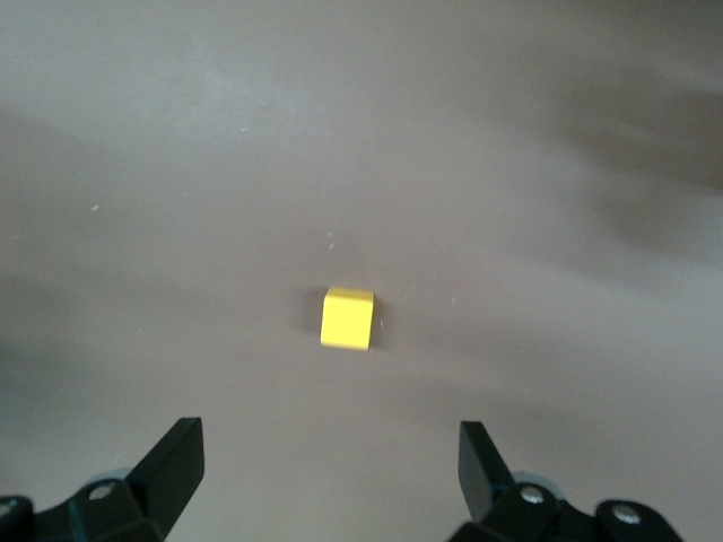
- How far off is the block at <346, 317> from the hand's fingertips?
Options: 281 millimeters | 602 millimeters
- 281 millimeters
